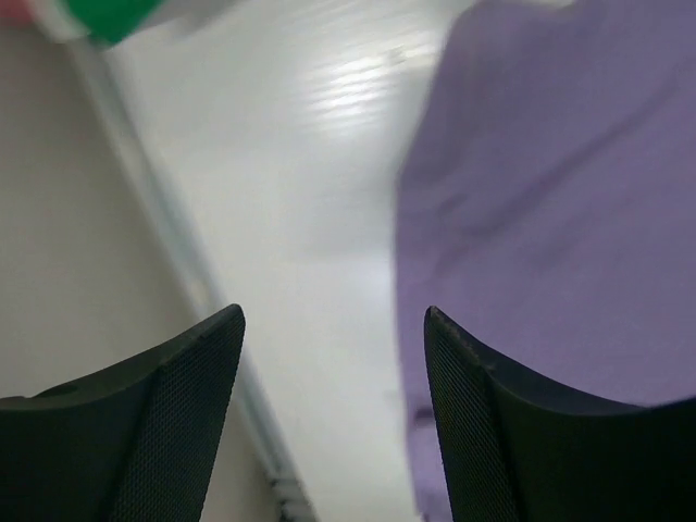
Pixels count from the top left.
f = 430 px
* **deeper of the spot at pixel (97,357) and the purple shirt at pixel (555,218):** the spot at pixel (97,357)
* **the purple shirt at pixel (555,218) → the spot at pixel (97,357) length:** 294 millimeters
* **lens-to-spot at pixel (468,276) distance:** 255 millimeters
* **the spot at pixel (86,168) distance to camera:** 282 millimeters
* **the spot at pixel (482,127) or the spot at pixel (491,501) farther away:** the spot at pixel (482,127)
